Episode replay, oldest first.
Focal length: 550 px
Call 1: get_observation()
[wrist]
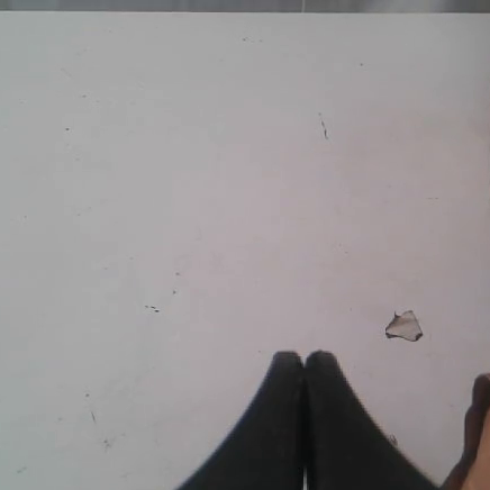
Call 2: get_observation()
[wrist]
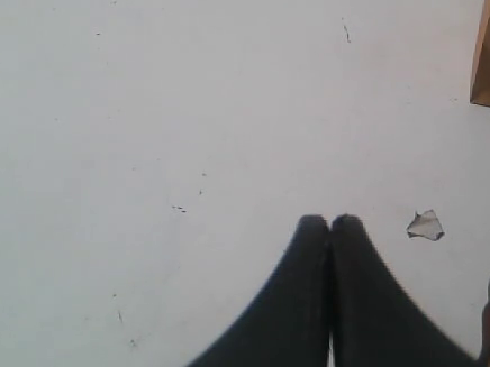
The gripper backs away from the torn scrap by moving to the left.
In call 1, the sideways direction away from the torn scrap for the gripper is left.
